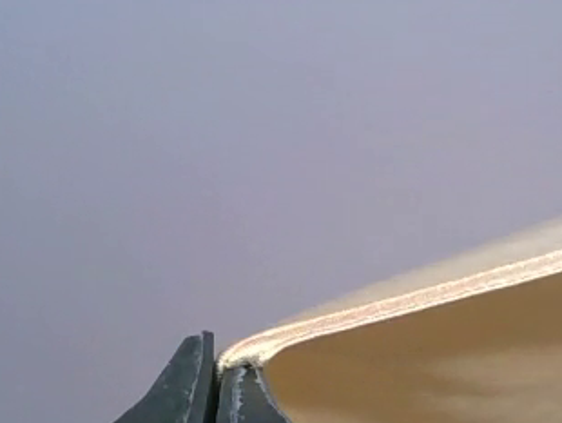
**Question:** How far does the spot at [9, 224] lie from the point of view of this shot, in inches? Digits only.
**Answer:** 18.1

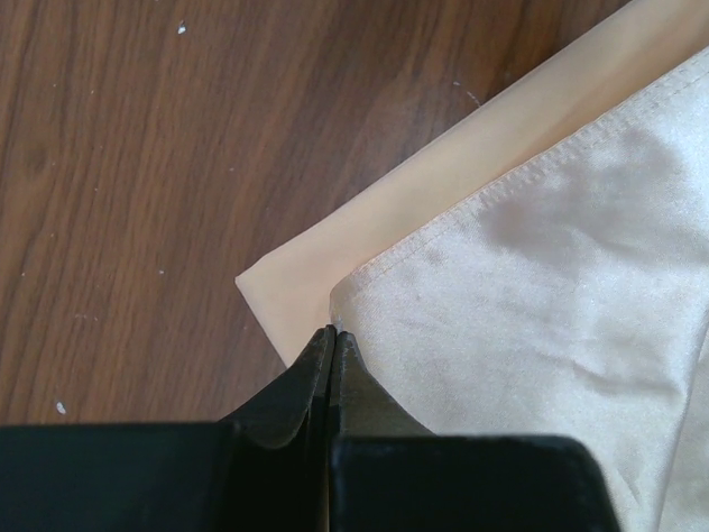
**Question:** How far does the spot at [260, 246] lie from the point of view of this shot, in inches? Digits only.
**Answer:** 7.7

